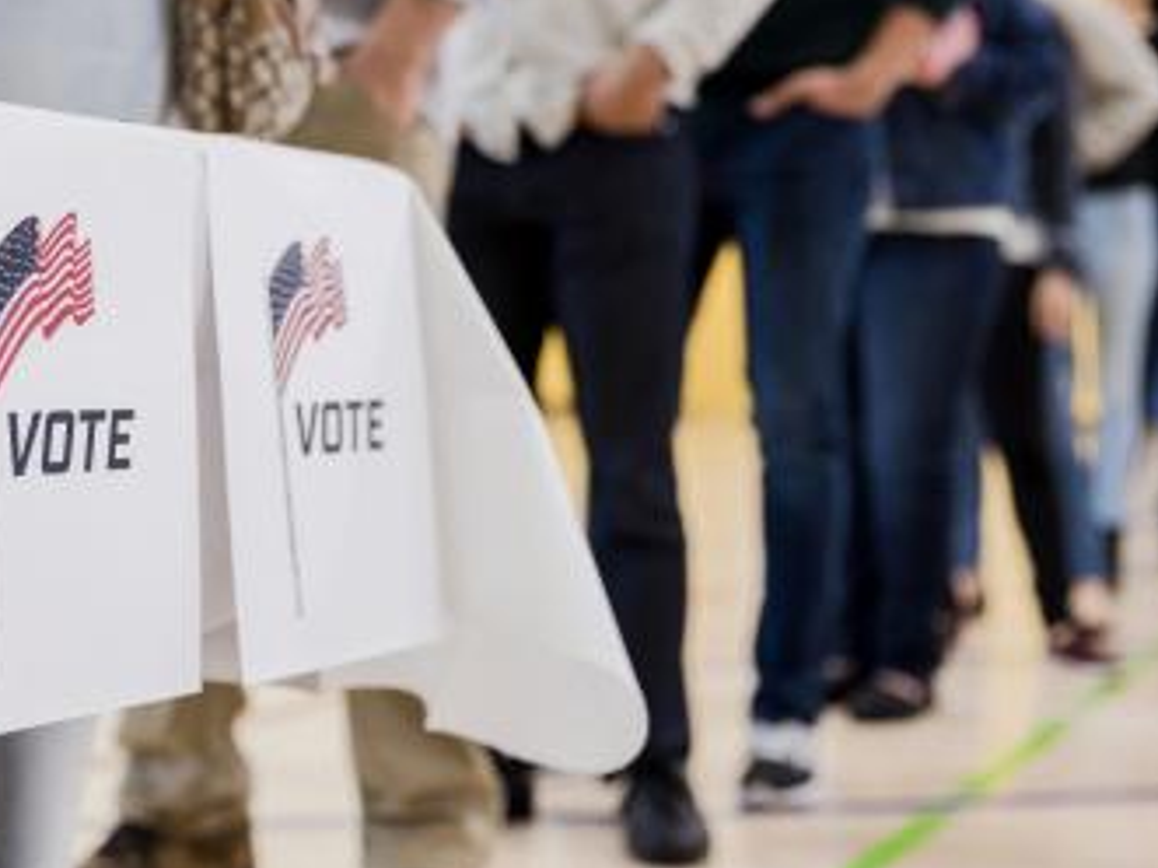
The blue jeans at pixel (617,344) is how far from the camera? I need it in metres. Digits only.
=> 3.62
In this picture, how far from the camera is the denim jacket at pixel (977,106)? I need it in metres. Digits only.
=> 4.68
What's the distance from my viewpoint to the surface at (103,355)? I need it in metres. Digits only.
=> 2.43
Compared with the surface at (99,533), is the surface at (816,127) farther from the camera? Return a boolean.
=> True
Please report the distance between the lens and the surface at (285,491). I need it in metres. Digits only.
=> 2.57
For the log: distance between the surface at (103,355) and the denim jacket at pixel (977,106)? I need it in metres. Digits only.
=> 2.60
